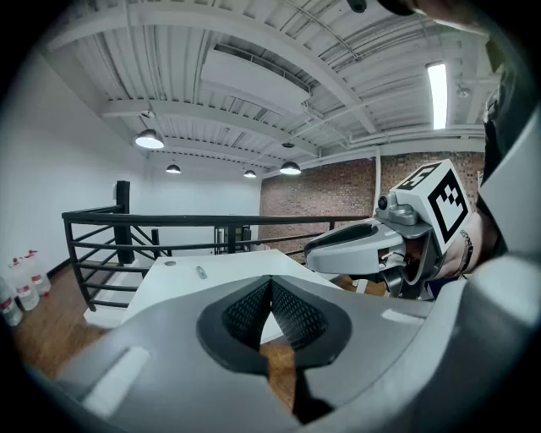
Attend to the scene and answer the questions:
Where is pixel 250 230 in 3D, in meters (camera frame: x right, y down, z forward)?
(-1.102, 0.713, 6.678)

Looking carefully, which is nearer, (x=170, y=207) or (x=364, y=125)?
(x=364, y=125)

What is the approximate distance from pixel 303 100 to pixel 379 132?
2.00m

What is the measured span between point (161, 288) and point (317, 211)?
421.1 centimetres

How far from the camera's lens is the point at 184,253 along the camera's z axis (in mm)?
4177

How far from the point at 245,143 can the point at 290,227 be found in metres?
3.48

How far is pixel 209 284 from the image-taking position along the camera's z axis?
495 mm

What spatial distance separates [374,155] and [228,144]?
4.31 m

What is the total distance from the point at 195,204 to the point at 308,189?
4454 mm

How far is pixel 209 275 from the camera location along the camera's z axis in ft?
1.87

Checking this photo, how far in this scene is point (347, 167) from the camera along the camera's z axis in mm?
3208

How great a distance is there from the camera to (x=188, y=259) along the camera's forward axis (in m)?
0.70

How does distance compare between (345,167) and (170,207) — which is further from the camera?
(170,207)

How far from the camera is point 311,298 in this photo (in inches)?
2.77

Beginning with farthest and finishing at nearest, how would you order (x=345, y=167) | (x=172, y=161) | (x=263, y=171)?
(x=263, y=171) → (x=172, y=161) → (x=345, y=167)

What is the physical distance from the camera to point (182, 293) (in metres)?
0.40

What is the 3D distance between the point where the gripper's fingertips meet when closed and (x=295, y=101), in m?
2.38

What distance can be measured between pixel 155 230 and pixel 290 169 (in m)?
3.68

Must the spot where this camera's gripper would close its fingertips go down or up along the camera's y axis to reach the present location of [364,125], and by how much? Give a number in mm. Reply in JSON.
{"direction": "up", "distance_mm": 1879}

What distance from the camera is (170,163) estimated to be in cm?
392.2

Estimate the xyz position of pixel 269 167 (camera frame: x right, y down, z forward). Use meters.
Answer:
(-0.117, -2.640, 6.472)

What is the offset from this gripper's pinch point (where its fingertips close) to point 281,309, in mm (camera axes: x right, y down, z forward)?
(0, 20, -21)

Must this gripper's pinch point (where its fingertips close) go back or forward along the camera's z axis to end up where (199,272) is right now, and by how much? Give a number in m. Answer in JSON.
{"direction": "forward", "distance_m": 0.453}

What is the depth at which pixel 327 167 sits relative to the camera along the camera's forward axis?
3.75 metres

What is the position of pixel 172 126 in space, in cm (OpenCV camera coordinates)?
(-257.4, -237.2, 242.6)

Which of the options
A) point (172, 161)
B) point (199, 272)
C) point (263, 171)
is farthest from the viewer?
point (263, 171)
